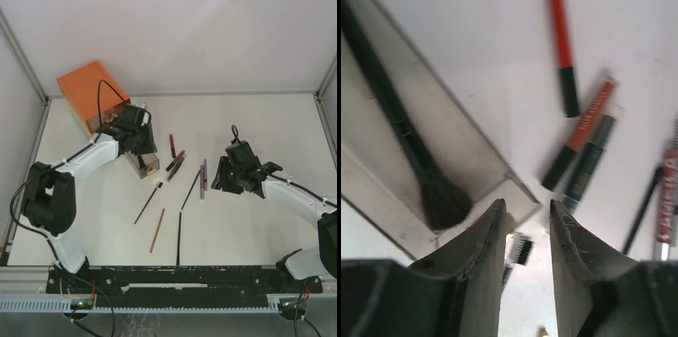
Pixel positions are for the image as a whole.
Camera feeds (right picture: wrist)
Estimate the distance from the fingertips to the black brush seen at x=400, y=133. That's about 11.1 cm.
